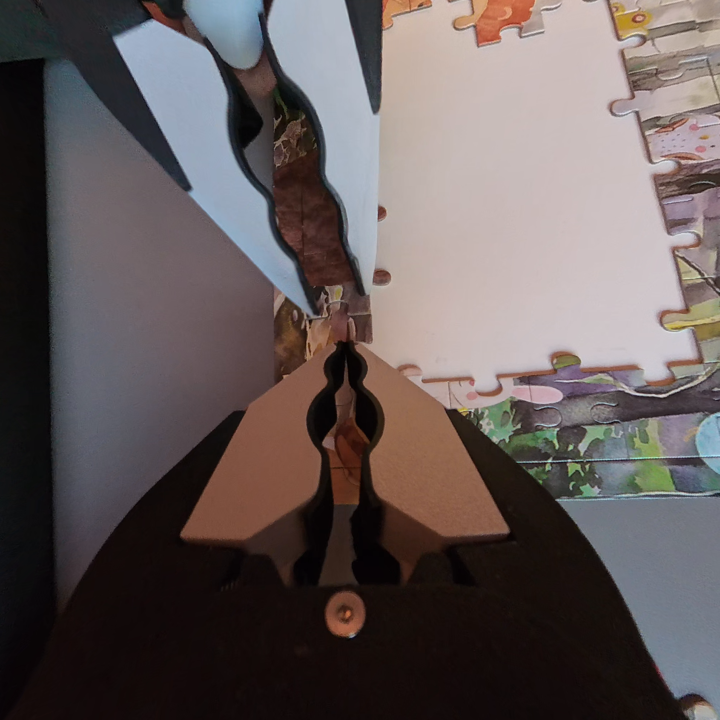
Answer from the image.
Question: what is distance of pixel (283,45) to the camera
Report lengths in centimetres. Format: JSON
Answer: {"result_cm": 10.8}

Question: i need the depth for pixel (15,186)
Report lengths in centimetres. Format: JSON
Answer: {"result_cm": 19.8}

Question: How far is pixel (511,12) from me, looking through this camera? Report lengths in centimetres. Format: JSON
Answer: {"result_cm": 18.8}

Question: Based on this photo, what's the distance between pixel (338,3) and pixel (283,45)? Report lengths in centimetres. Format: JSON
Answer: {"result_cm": 1.9}

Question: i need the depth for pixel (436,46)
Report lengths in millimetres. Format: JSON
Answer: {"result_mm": 191}

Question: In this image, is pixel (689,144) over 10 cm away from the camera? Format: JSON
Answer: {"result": true}

